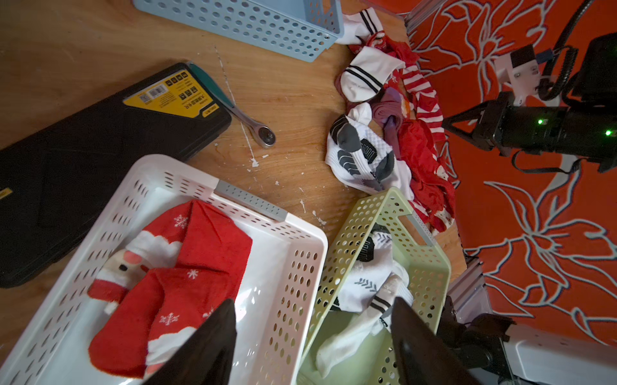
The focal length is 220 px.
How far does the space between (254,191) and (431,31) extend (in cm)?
74.3

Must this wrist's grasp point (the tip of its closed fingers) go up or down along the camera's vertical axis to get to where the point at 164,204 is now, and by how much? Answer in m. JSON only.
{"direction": "up", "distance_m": 0.031}

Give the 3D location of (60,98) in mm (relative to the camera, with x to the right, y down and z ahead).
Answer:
(-258, -84, 221)

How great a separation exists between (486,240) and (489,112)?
0.47 m

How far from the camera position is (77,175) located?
20.1 centimetres

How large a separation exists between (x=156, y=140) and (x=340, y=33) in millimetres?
310

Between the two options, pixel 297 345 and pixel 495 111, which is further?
pixel 495 111

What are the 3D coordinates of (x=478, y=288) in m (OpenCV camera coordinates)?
(0.476, 0.276, 0.620)

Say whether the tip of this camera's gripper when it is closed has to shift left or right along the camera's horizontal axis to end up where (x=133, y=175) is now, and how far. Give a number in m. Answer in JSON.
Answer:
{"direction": "left", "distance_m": 0.147}

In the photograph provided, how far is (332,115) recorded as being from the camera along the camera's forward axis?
16.65 inches

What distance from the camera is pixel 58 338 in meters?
0.18

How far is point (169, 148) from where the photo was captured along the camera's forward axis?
0.802ft

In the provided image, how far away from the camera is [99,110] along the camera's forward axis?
21.7 centimetres

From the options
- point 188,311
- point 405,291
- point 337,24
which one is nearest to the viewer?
point 188,311

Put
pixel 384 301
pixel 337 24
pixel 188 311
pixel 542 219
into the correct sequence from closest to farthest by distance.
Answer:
pixel 188 311 < pixel 384 301 < pixel 337 24 < pixel 542 219

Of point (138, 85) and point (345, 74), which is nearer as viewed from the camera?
point (138, 85)

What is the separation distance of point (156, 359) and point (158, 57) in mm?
321

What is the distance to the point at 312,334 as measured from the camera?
0.24 m

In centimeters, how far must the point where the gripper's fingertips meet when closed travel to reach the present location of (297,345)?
17.3

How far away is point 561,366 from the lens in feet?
1.00

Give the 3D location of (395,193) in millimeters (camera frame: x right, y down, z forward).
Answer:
(138, 12, 359)

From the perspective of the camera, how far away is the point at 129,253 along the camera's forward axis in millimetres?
216

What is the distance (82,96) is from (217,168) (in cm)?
14.8

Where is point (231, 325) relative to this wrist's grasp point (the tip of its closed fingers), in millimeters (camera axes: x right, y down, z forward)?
(-35, 6, -3)

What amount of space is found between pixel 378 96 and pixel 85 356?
21.72 inches

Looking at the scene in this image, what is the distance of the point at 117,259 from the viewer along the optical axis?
0.21 meters

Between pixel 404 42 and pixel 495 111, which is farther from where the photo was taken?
pixel 404 42
